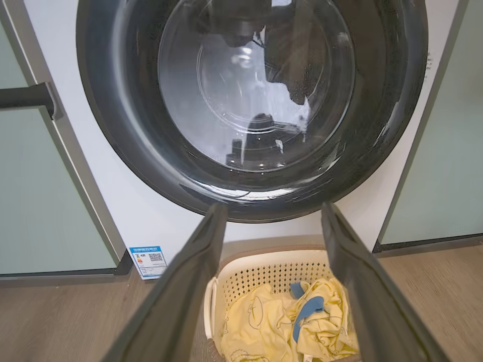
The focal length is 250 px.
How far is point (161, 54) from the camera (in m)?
0.349
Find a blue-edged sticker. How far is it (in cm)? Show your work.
Pixel: (148, 255)
Opposite edges: (134, 263), (165, 260)
Apparent size = √((165 - 134)² + (263 - 260)²) = 31 px
Actual size ≈ 7.3 cm
Depth = focal length · actual size / apparent size = 250 · 7.3 / 31 = 58.9 cm
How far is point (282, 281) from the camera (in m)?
0.584
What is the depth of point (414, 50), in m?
0.337
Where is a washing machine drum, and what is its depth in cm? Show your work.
Pixel: (253, 93)
Opposite edges: (93, 111), (412, 111)
Apparent size = 412 - 93 = 319 px
Actual size ≈ 47.5 cm
Depth = focal length · actual size / apparent size = 250 · 47.5 / 319 = 37.2 cm
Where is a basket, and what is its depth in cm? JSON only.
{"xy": [277, 267], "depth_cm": 56.5}
